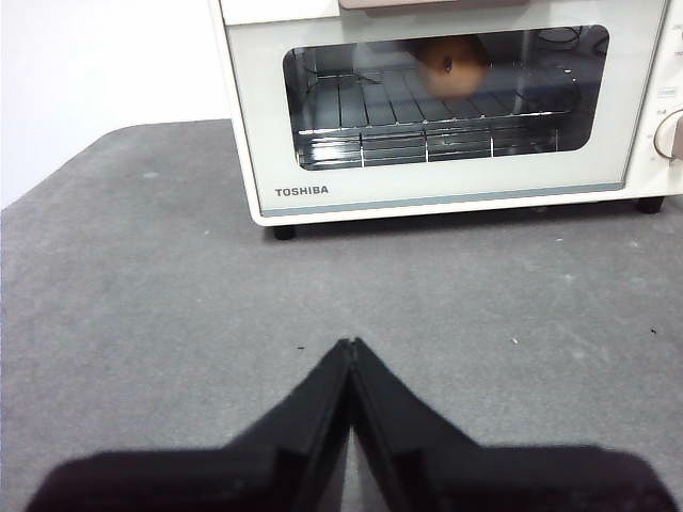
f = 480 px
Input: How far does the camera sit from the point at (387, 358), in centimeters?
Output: 29.7 cm
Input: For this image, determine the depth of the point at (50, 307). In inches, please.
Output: 14.7 in
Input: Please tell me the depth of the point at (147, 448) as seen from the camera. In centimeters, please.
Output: 25.8 cm
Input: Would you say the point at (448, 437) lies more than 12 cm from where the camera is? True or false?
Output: false
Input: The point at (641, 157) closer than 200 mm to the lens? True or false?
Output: false
